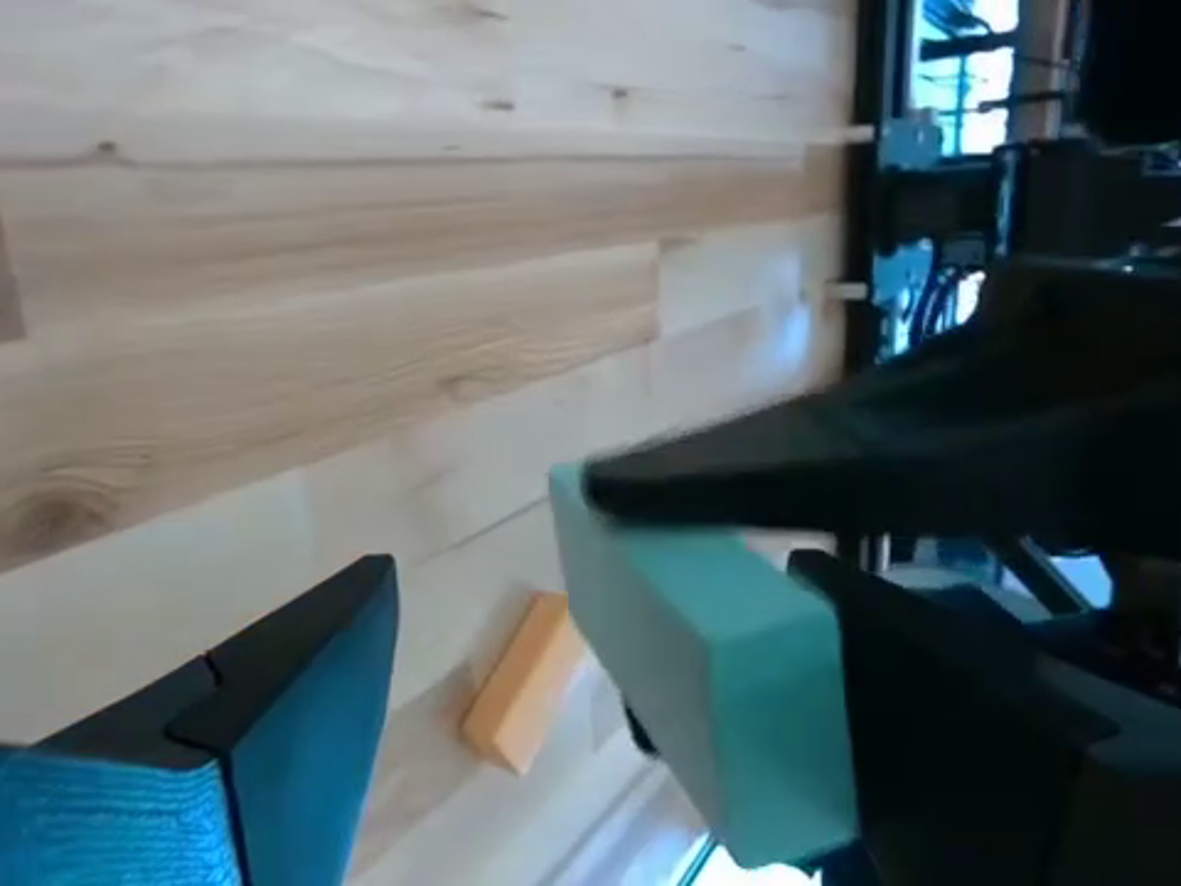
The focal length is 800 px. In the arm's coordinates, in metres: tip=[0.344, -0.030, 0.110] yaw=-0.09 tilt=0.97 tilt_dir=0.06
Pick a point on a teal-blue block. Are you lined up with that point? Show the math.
Teal-blue block: at (709, 665)
Spot straight below the gripper: (131, 473)
Offset right in the image ≈ -0.017 m, ignoring height (the point only appears right of the landing spot because of the viewpoint)
Offset up in the image ≈ 0.003 m
Image right, in the arm's axes = (cos(yaw), sin(yaw)) = (cos(-0.09), sin(-0.09)) = (0.996, -0.090)
Image up, in the arm's axes = (-sin(yaw), cos(yaw)) = (0.090, 0.996)
Move = offset right * image right + offset up * image up = -0.017 * (0.996, -0.090) + 0.003 * (0.090, 0.996) = (-0.017, 0.005) m
Target = tip + move = (0.344, -0.030) + (-0.017, 0.005) = (0.327, -0.025) m
Length of the move = sqrt((-0.017)^2 + 0.005^2) = 0.018 m
Lined up (within 0.02 m)? 0.018 < 0.02, so yes
